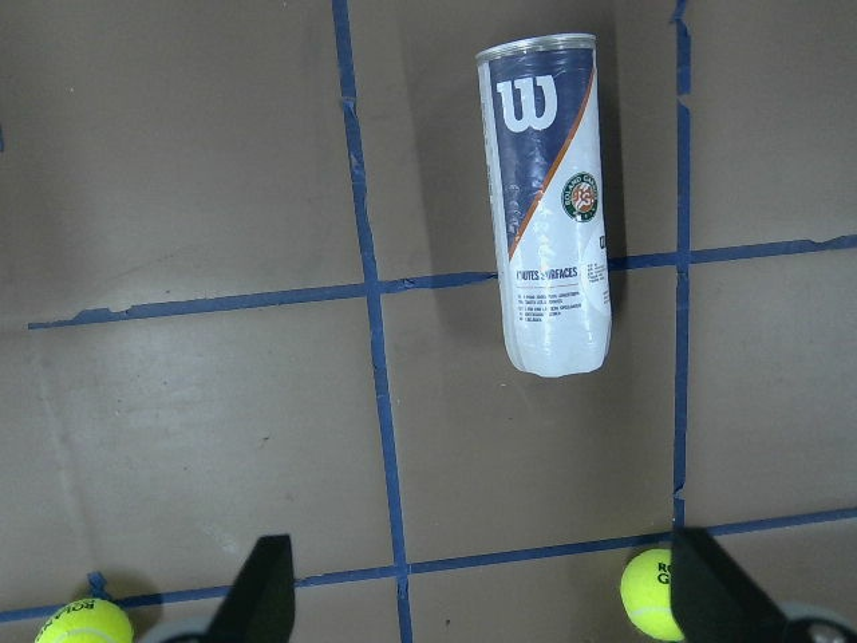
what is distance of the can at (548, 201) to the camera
approx. 0.385 m

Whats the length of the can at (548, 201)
approx. 0.212 m

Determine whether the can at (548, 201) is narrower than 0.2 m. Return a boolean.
true

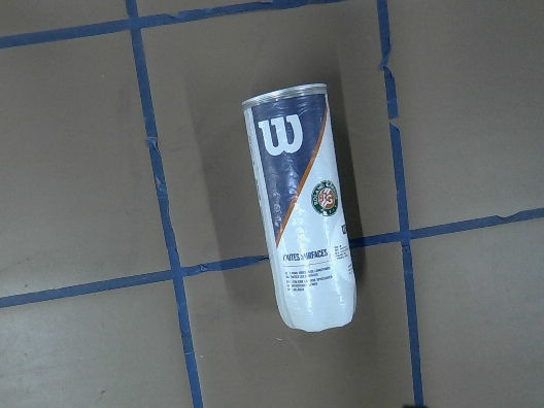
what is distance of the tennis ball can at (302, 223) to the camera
approx. 0.410 m

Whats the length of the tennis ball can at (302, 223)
approx. 0.213 m

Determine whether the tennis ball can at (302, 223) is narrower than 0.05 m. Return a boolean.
false

